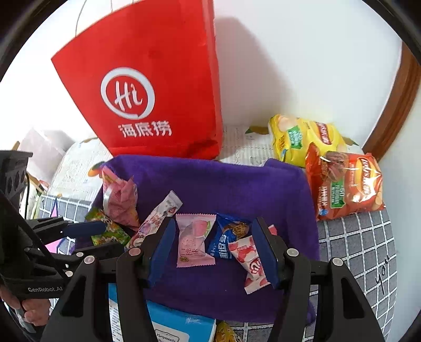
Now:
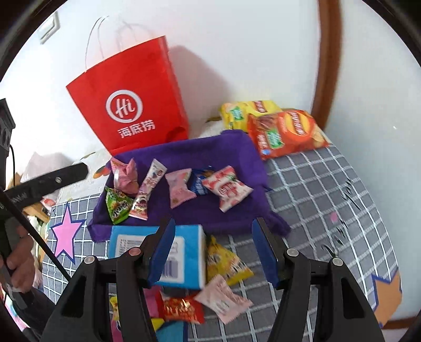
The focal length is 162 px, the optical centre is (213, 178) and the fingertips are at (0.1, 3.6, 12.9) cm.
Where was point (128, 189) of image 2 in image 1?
[122, 219]
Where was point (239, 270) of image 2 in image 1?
out of view
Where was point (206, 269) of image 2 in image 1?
out of view
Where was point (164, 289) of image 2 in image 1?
out of view
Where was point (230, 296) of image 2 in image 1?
out of view
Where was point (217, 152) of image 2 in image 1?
[258, 193]
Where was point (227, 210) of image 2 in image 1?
[253, 291]
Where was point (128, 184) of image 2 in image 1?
[122, 213]
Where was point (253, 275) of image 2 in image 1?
out of view
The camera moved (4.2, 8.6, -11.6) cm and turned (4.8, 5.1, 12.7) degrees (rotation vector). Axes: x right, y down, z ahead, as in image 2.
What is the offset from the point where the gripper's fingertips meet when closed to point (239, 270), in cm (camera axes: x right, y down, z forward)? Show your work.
Match in image 1: out of view, so can't triangulate
Depth ≈ 20.0 cm
Right of the camera ≈ 3.7 cm
Down from the camera ≈ 12.9 cm
From the fingertips = (right, down, depth) - fingertips = (3.7, 12.9, 20.0) - (0.1, 3.6, 12.9) = (3.6, 9.3, 7.1) cm
Is that point where the fingertips would close? no
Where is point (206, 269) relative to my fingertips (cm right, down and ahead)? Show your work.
Match in image 1: out of view, so can't triangulate
Depth ≈ 19.5 cm
Right of the camera ≈ -1.0 cm
Down from the camera ≈ 12.3 cm
From the fingertips = (right, down, depth) - fingertips = (-1.0, 12.3, 19.5) - (0.1, 3.6, 12.9) = (-1.1, 8.7, 6.6) cm
Is that point where the fingertips would close? no
